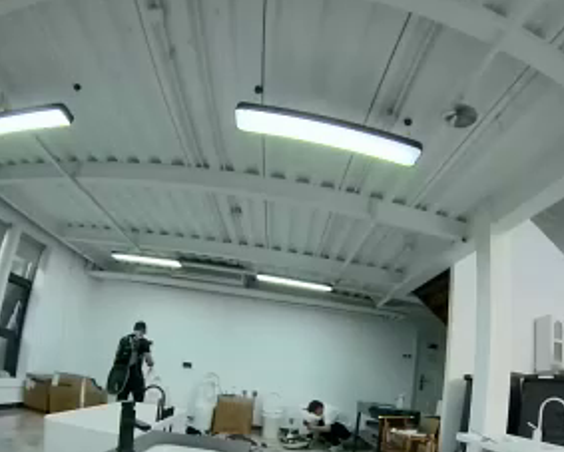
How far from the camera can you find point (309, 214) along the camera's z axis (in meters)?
3.542

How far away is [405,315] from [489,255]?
114.13 inches

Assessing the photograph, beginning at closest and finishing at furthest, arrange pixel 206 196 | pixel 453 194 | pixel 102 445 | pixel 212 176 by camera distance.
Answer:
pixel 102 445, pixel 453 194, pixel 212 176, pixel 206 196

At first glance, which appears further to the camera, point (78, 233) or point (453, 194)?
point (78, 233)

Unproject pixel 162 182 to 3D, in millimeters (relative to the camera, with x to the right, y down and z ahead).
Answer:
(-1162, -464, 3093)

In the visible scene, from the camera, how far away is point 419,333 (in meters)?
4.892

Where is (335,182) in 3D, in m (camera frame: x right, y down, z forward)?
(0.500, -0.428, 2.978)

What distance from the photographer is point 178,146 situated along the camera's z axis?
9.504ft

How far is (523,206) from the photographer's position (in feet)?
6.898

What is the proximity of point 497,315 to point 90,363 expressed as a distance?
618.7 cm

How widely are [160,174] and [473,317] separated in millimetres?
3726

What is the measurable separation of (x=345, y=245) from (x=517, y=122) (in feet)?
8.613

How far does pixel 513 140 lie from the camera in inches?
76.18

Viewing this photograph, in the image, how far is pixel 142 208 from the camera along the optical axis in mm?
4050

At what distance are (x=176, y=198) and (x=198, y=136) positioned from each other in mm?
1186

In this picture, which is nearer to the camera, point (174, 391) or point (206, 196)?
point (206, 196)

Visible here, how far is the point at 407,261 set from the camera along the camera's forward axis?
4.141 metres

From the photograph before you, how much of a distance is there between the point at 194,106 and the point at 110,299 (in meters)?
4.327

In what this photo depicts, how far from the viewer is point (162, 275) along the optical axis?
5.252 meters

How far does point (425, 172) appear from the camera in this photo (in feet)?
8.332

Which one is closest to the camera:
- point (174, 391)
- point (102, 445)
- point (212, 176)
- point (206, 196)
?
point (102, 445)

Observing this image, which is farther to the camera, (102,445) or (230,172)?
(230,172)

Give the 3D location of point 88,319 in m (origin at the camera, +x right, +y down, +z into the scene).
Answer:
(-3.634, 1.458, 5.120)
